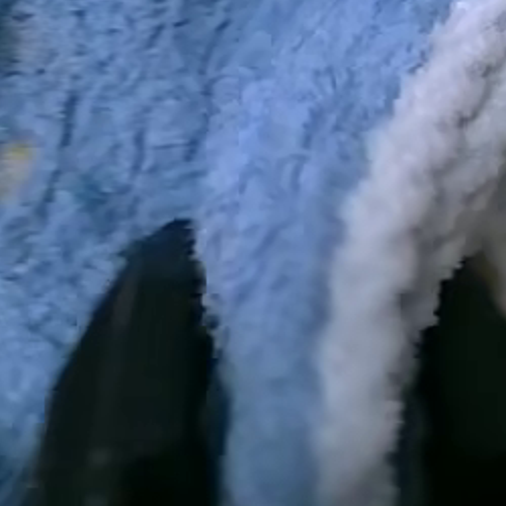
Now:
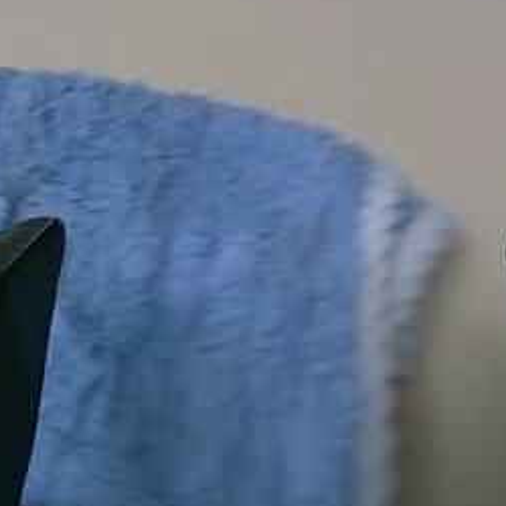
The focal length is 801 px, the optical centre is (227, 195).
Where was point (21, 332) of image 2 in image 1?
on the gripper
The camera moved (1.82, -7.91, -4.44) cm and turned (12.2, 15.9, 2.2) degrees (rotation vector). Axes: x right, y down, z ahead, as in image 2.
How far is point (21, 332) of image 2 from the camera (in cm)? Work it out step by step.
In image 1: it moves with the camera, so can't triangulate
Estimated depth ~ 10.1 cm
